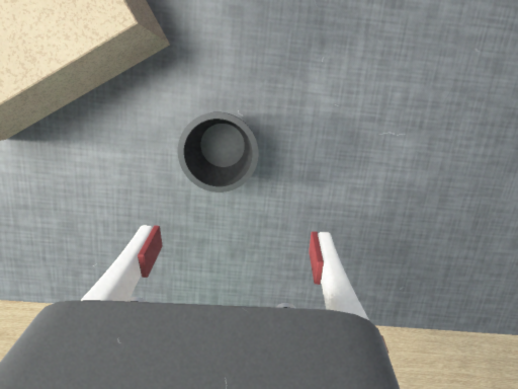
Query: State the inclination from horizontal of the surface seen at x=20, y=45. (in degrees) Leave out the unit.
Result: 0
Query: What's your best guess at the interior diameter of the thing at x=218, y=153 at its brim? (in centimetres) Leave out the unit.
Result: 5.4
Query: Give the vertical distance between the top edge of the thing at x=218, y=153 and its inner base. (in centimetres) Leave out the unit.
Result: 4.5
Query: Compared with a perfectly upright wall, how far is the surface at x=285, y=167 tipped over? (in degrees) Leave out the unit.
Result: 90
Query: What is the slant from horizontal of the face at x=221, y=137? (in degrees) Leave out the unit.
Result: 0
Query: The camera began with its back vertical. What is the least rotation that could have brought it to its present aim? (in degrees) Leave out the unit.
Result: 73
